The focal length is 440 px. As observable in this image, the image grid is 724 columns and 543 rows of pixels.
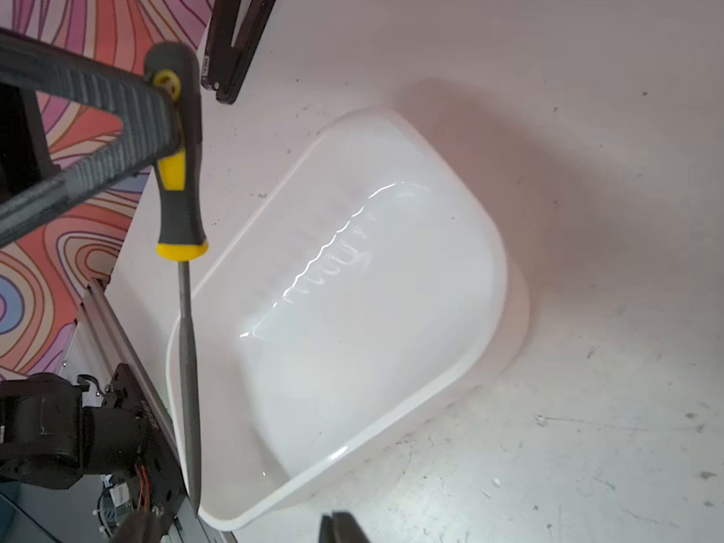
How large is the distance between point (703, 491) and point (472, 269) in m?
0.127

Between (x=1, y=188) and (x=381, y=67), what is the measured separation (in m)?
0.305

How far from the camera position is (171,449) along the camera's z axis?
403mm

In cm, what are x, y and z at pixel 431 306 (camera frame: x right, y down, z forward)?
(3.8, 2.0, 28.9)

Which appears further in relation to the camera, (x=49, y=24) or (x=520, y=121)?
(x=49, y=24)

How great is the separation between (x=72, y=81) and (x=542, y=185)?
9.30 inches

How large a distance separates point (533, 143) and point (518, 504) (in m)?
0.178

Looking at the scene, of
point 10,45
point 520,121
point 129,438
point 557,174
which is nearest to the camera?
point 10,45

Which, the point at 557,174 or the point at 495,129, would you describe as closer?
the point at 557,174

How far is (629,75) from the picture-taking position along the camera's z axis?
264 millimetres

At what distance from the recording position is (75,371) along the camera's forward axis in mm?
589

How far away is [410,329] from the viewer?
0.961ft

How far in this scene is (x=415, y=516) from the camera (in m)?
0.262

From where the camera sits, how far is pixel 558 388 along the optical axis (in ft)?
0.797

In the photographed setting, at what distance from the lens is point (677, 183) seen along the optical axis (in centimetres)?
24.0

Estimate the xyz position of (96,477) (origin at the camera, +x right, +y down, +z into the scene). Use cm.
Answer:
(-32.1, 23.6, 47.4)

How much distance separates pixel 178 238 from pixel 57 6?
566mm

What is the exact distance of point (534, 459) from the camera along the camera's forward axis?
9.44 inches

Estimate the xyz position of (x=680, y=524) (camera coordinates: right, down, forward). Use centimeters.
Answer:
(11.9, 9.3, 20.9)

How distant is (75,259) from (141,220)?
149mm

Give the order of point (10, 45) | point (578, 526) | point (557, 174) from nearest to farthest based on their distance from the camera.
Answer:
point (10, 45) → point (578, 526) → point (557, 174)

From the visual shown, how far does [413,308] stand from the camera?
296 mm

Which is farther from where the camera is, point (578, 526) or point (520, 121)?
point (520, 121)
